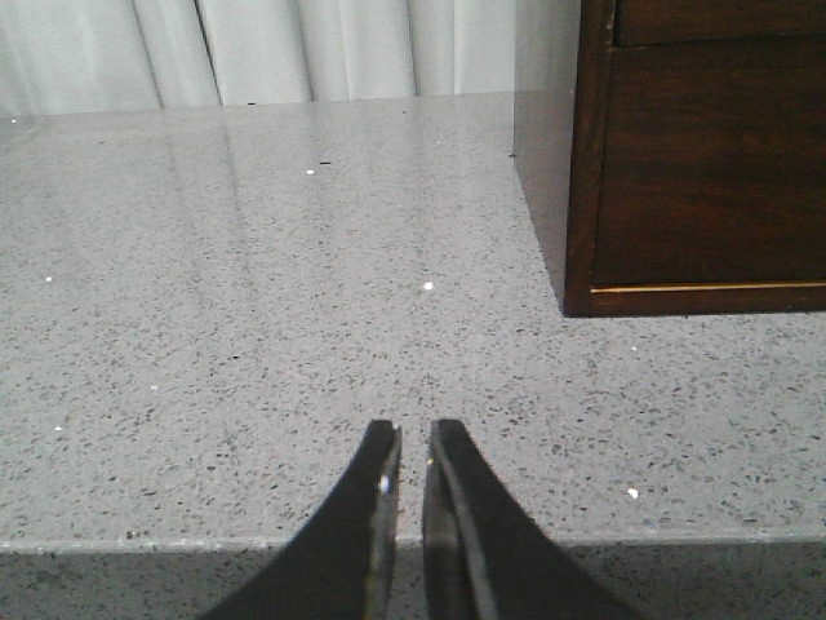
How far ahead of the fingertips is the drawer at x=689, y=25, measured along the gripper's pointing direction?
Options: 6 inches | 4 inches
6 inches
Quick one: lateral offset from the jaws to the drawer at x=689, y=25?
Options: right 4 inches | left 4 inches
right 4 inches
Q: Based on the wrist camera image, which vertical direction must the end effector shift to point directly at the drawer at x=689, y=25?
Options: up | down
up
